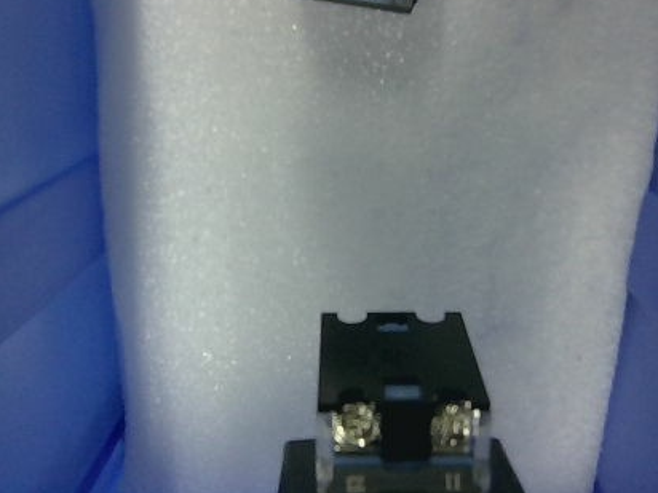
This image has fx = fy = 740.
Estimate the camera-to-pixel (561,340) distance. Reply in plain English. 0.241 meters or so.
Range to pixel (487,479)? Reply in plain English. About 0.134 meters.
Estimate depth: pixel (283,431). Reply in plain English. 0.255 meters.
